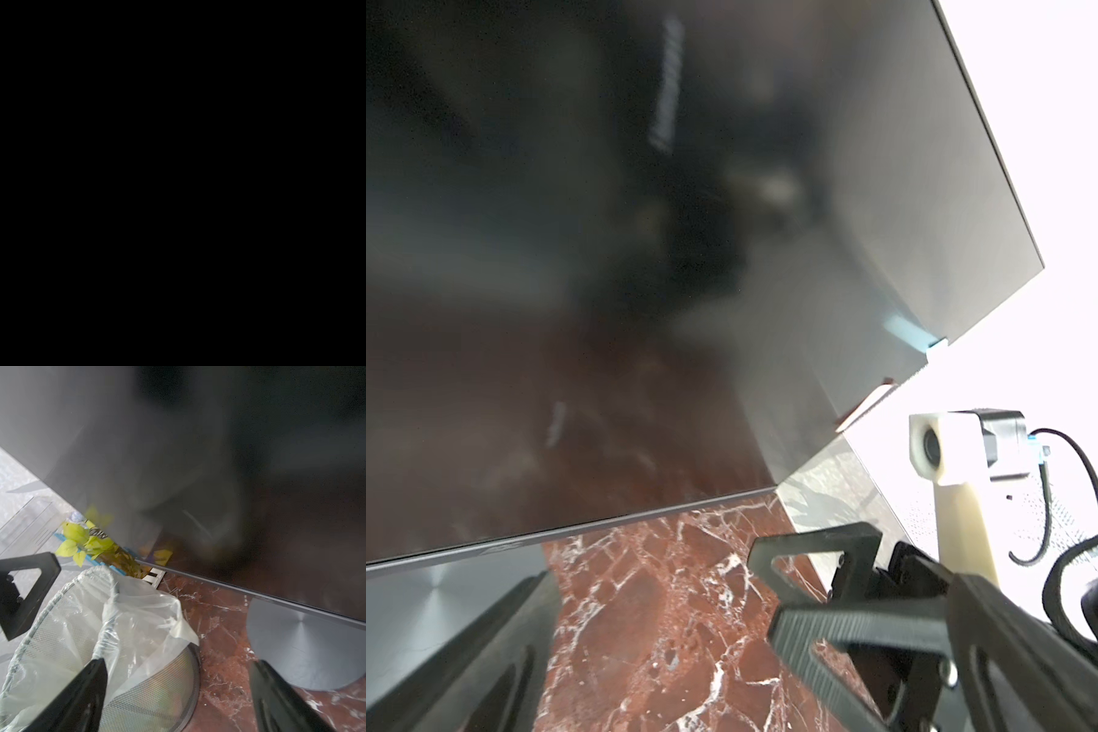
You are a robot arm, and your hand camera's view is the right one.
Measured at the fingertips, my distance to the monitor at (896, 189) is 17 centimeters.
